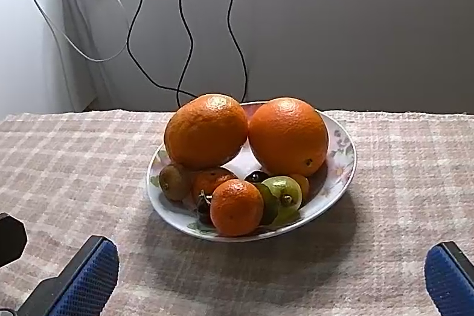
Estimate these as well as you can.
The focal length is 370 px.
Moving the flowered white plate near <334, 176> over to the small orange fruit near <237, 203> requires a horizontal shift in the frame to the left.
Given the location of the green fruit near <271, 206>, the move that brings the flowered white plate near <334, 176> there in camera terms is 5 cm to the left, 2 cm down and 4 cm back.
